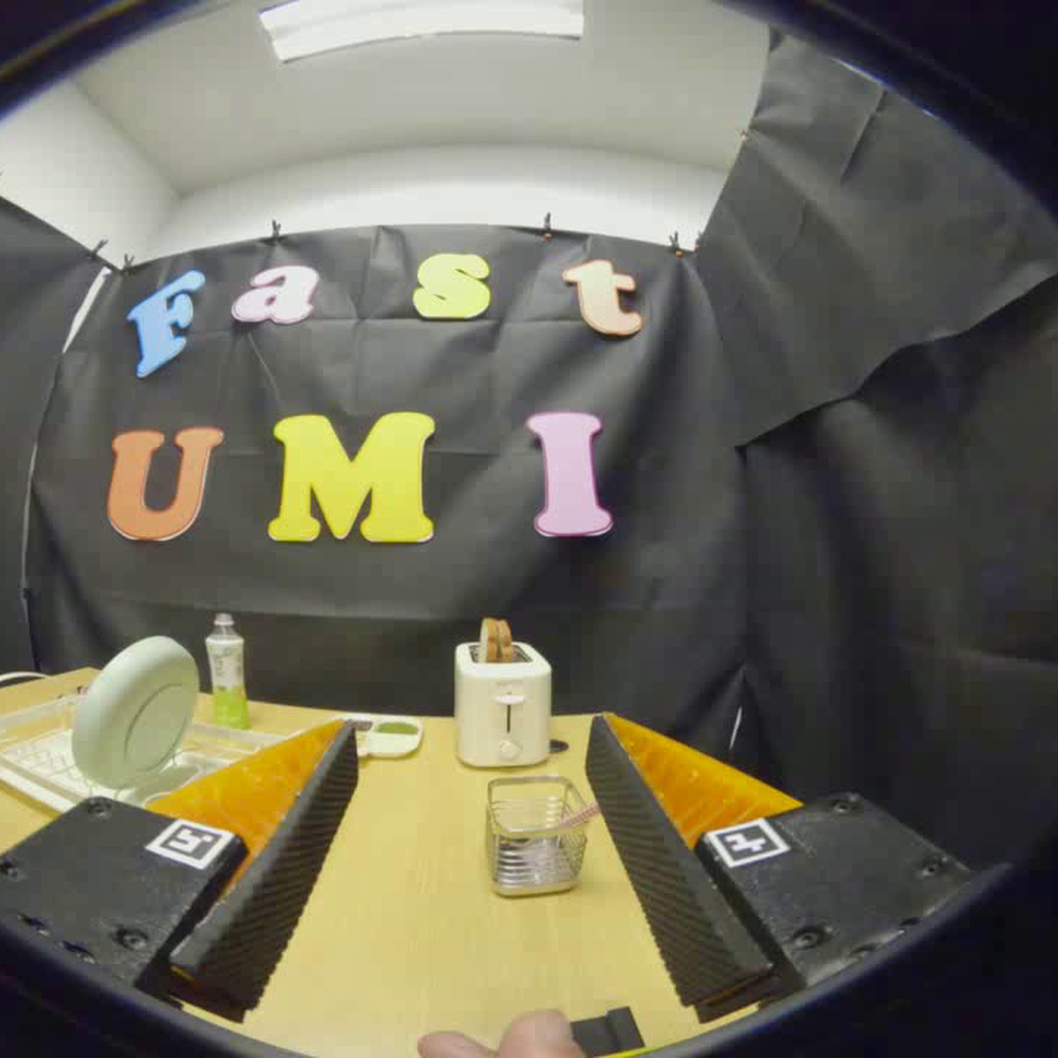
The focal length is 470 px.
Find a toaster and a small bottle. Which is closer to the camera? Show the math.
Toaster: pixel (500, 692), depth ≈ 56.4 cm
Small bottle: pixel (225, 644), depth ≈ 63.1 cm
Depths: 56.4 < 63.1
Answer: toaster
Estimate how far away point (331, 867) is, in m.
0.292
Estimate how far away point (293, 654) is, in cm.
87.3
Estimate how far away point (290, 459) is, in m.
0.918
